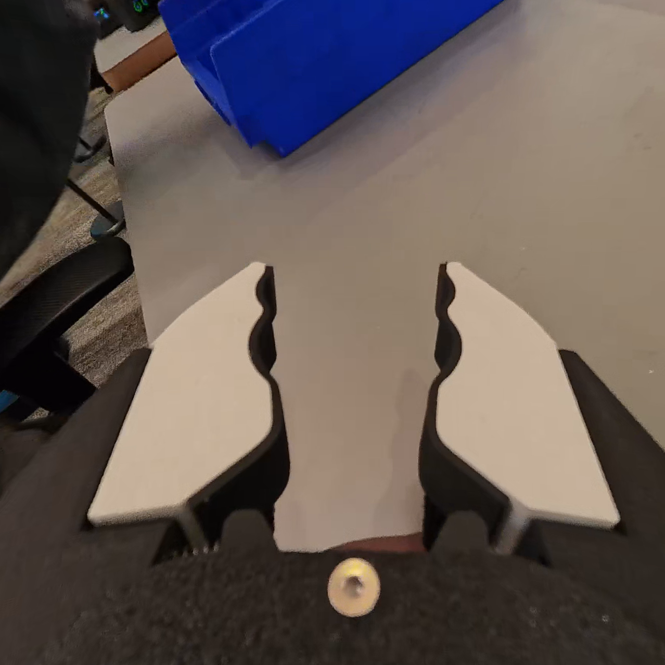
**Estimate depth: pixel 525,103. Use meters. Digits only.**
0.266

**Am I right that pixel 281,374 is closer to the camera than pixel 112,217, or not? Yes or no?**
Yes.

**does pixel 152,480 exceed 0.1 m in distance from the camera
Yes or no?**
No.

